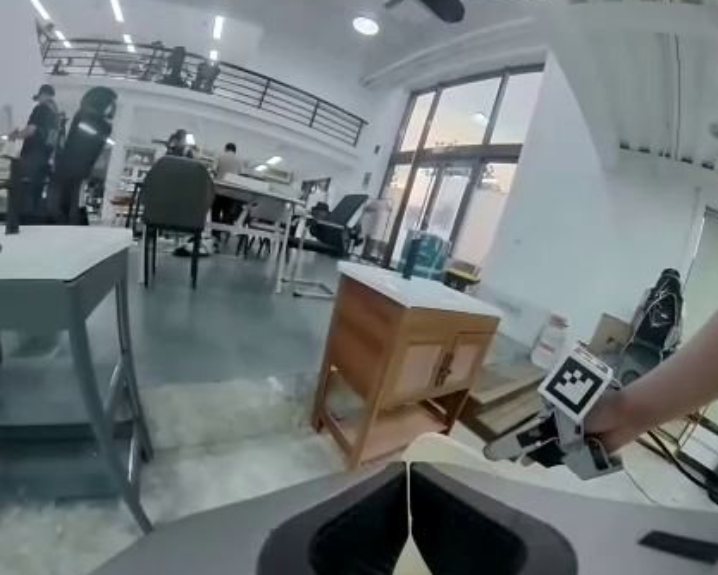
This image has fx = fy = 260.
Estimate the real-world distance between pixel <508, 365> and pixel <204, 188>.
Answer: around 2.63 m
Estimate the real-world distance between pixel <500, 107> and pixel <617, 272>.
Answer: around 3.42 m
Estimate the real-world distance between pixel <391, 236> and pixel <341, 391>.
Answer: around 4.54 m
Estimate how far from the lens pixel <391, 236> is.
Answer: around 5.33 m
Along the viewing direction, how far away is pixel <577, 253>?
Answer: around 2.35 m
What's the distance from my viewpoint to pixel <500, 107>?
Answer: around 3.72 m
